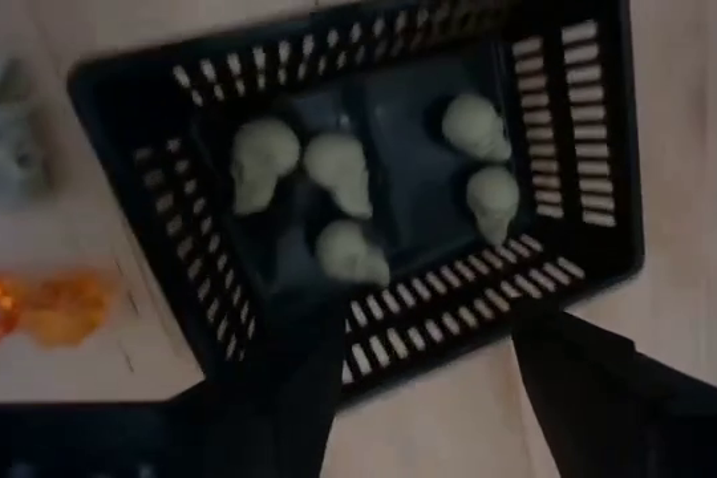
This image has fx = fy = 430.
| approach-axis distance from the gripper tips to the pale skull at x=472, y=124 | 72 millimeters |
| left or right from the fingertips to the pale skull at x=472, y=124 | right |
